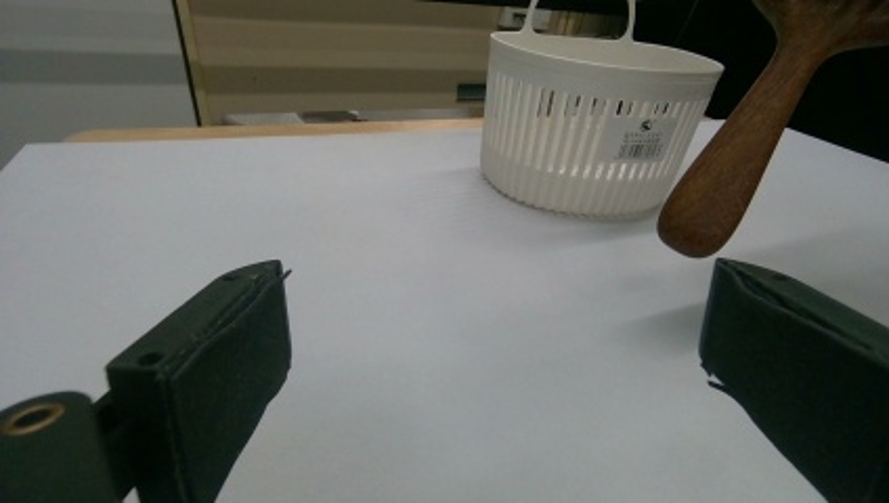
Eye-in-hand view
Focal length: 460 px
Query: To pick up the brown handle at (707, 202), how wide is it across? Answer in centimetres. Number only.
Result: 2.3
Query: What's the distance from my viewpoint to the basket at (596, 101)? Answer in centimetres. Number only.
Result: 26.8
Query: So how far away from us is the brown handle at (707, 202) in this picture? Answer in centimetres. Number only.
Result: 19.4
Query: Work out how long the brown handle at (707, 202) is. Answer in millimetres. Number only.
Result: 100
